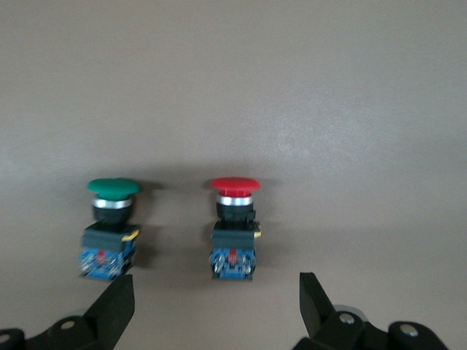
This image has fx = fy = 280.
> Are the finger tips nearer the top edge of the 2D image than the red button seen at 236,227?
No.
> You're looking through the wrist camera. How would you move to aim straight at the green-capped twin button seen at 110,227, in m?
0.090 meters to the left, then 0.011 meters up.
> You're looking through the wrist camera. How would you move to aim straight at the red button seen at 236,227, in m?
0.012 meters to the right, then 0.013 meters up.
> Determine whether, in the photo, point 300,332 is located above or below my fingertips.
Below.
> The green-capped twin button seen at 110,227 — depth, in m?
~0.229 meters.
